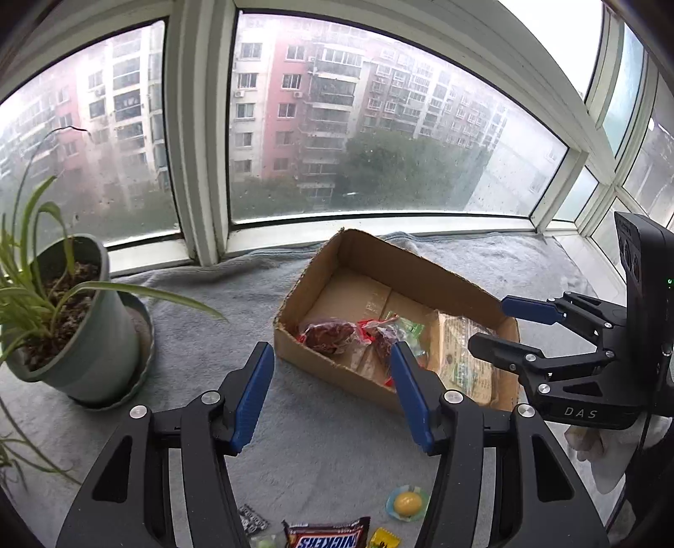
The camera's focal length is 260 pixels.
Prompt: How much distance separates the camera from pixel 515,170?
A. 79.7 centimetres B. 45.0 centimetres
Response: B.

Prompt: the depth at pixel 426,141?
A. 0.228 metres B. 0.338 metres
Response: B.

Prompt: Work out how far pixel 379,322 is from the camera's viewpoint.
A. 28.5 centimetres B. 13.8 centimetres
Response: A.

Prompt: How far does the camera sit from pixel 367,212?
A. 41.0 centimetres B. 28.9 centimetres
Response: A.

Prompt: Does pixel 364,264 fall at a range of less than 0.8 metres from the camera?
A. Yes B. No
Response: A.

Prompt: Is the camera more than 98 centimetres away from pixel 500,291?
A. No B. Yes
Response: A.

